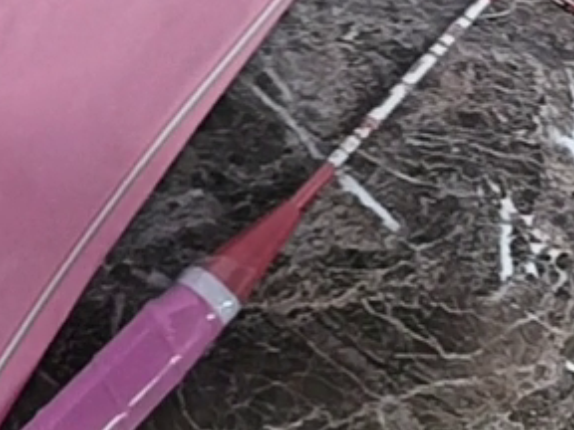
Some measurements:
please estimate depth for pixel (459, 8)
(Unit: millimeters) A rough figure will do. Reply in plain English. By my estimate, pixel (459, 8) is 328 mm from the camera.
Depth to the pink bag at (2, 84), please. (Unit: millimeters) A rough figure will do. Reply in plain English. The depth at the pink bag at (2, 84) is 247 mm.
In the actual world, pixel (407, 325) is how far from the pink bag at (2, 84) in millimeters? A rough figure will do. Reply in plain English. The distance from pixel (407, 325) to the pink bag at (2, 84) is 185 mm.
